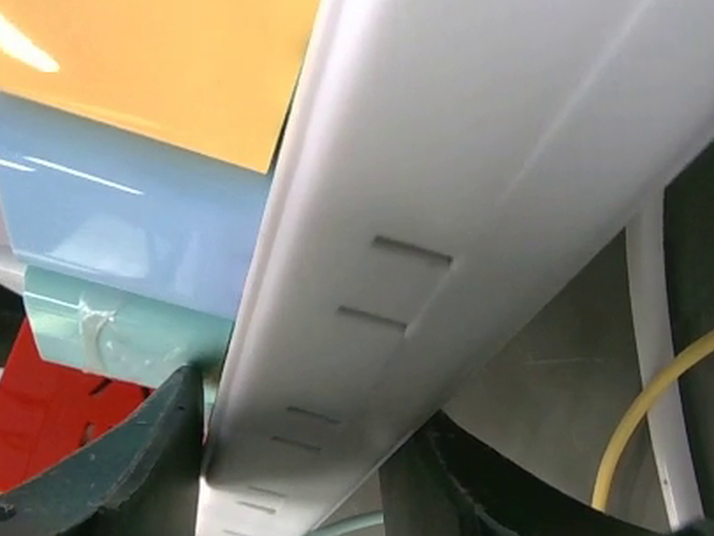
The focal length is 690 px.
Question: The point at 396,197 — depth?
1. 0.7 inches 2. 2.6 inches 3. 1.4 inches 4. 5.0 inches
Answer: 2. 2.6 inches

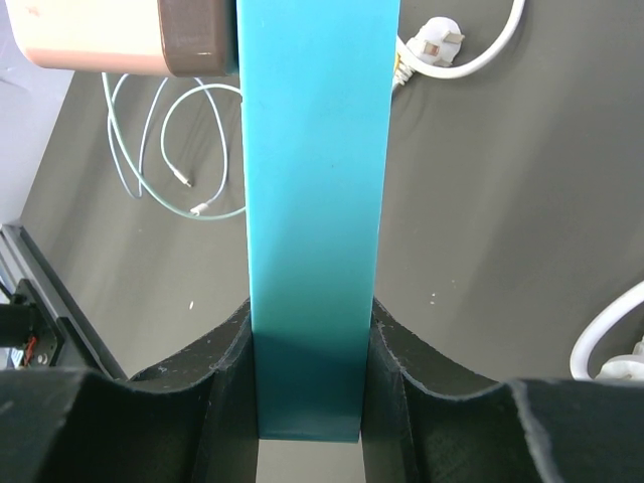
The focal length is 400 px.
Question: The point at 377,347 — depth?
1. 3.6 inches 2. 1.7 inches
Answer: 1. 3.6 inches

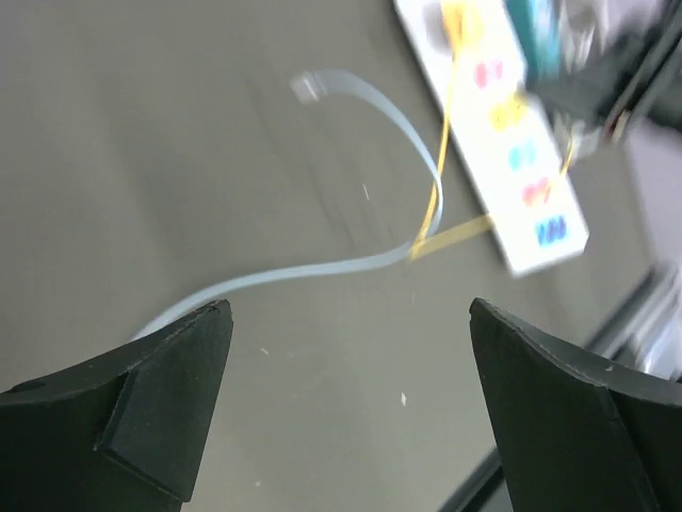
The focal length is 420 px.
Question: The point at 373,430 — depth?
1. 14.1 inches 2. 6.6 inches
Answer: 1. 14.1 inches

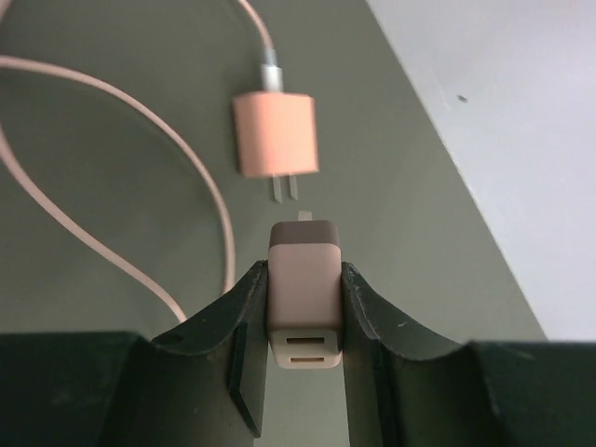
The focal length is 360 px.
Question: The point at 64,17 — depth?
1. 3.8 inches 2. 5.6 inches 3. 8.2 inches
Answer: 2. 5.6 inches

